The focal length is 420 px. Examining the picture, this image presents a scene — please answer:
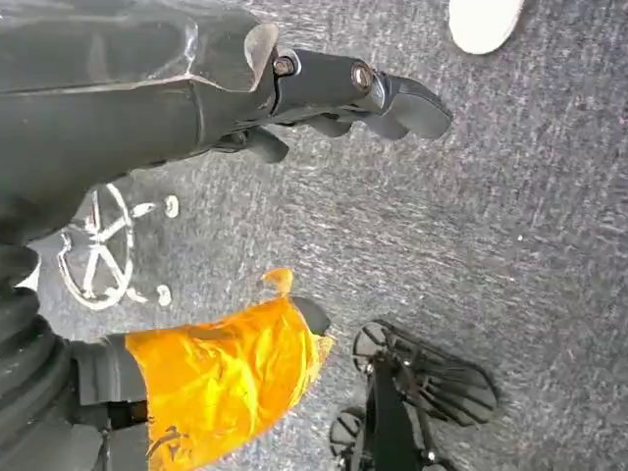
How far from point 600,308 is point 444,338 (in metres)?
0.21

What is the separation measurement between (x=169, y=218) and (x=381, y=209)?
0.50m

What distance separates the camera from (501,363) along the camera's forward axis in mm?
583

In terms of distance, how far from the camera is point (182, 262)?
93.7cm

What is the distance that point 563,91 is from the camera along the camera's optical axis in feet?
1.68

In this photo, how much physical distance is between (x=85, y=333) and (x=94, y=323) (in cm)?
5.8

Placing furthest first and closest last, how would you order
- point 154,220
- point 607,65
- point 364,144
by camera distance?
point 154,220 → point 364,144 → point 607,65

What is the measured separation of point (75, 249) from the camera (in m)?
1.04

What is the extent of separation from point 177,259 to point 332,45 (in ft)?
1.82

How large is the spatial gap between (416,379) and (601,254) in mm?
310

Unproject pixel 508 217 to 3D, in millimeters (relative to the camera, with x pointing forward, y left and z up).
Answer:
(562, -269, 25)

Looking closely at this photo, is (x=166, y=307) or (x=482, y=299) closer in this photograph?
(x=482, y=299)

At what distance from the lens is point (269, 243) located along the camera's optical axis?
0.80 m

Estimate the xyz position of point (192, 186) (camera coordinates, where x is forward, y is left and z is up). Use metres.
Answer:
(0.891, 0.250, 0.101)

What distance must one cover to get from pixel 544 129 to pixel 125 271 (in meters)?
0.88

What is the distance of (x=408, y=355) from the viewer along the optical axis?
0.64m

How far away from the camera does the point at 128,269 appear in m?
0.96

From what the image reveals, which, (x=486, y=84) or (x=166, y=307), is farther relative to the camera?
(x=166, y=307)

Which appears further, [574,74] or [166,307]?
[166,307]

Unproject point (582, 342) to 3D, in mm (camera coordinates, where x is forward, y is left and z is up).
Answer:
(524, -351, -141)

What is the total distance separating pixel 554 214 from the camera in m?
0.53

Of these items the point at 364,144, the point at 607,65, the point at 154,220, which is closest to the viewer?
the point at 607,65

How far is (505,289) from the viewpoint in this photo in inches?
22.54
